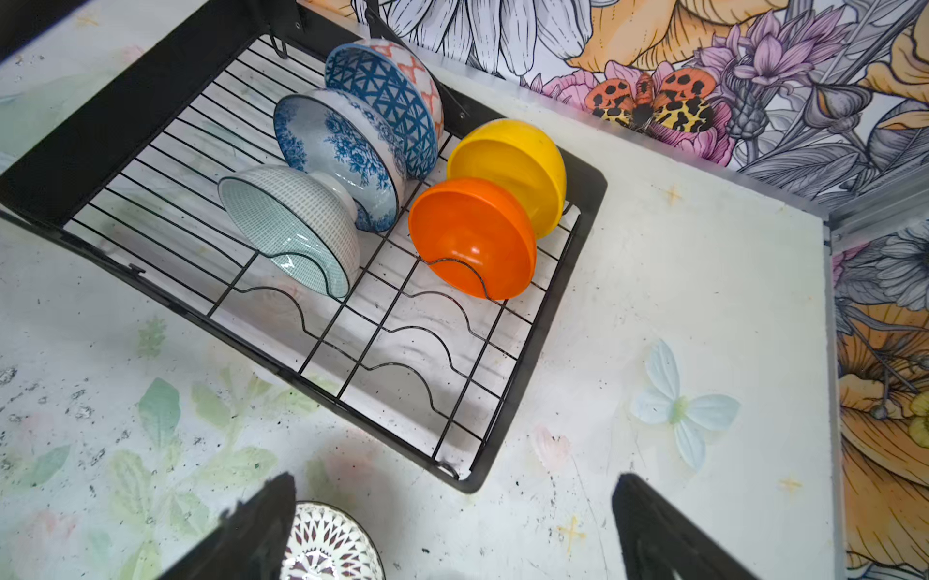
From the camera's view, the plain yellow bowl at x=508, y=153 is located, with respect to the hand, on the right.
In this photo, the way the blue geometric bowl at x=363, y=71 must go, left or right, to reach the plain yellow bowl at x=508, y=153 is right.
The side of the image the white-and-blue floral bowl at x=337, y=141 must move toward to reach the plain yellow bowl at x=508, y=153 is the right.
Shifting the glossy plain orange bowl at x=469, y=222 onto where the plain yellow bowl at x=508, y=153 is means going, along the camera's axes, 32 mm right, 51 mm up and 12 mm back.
